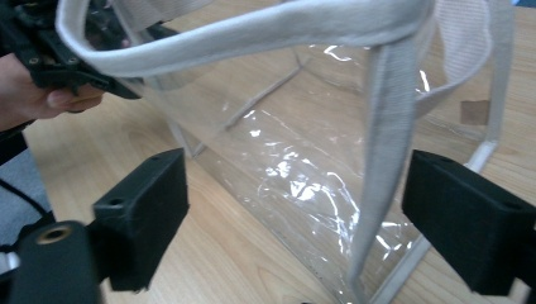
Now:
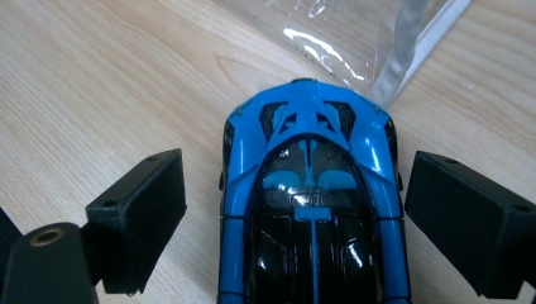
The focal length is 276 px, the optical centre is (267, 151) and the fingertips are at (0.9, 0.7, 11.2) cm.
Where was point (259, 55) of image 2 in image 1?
[285, 268]
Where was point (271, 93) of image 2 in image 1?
out of view
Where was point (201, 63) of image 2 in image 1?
[247, 271]
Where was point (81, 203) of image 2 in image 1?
out of view
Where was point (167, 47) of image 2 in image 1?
[227, 255]
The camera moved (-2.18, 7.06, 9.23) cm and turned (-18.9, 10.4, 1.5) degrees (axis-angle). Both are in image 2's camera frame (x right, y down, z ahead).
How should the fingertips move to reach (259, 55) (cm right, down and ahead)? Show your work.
In image 1: (285, 268)
Lens distortion: small
With the camera's turn undone = (285, 268) rotated by (18.9, -10.4, -1.5) degrees = (237, 171)
Shift in y = 171 - 55 = 116 px
Pixels from centre = 171 - 151 = 20 px
Depth = (focal length * move down - pixels from centre * move ahead) / shift = (276 * 7.06 - 20 * 9.23) / 116 = (1948.56 - 184.6) / 116 = 1763.96 / 116 = 15.2 cm
Right of the camera = (x - centre x) * depth / focal length = (259 - 267) * 15.2 / 276 = -0.4 cm
Down from the camera = (y - centre y) * depth / focal length = (55 - 151) * 15.2 / 276 = -5.3 cm
Offset = (right, down, depth) - fingertips = (-0.4, -5.3, 15.2) - (0.9, 0.7, 11.2) = (-1.3, -6.0, 4.0) cm
If I closed now, would that point be between the fingertips? no
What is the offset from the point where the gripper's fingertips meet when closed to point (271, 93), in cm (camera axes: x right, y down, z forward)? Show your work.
In image 1: out of view, so can't triangulate
Estimated depth ≈ 12.0 cm
Right of the camera = (x - centre x) * depth / focal length = (271 - 267) * 12.0 / 276 = 0.2 cm
Down from the camera = (y - centre y) * depth / focal length = (93 - 151) * 12.0 / 276 = -2.5 cm
Offset = (right, down, depth) - fingertips = (0.2, -2.5, 12.0) - (0.9, 0.7, 11.2) = (-0.7, -3.2, 0.8) cm
If I closed now, would that point be between the fingertips? no
